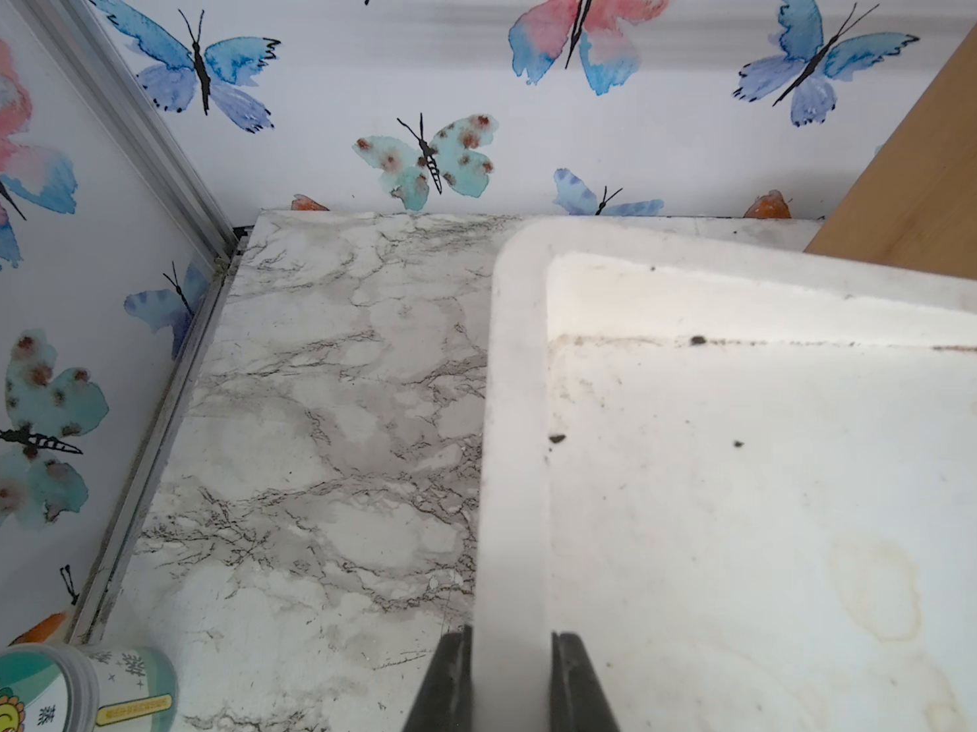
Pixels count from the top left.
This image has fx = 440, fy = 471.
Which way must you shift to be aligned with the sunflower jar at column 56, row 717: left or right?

left

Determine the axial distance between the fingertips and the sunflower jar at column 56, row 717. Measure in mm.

around 77mm

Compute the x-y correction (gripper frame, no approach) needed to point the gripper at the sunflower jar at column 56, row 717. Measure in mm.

left: 240mm, down: 160mm

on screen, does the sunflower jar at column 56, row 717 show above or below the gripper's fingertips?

below

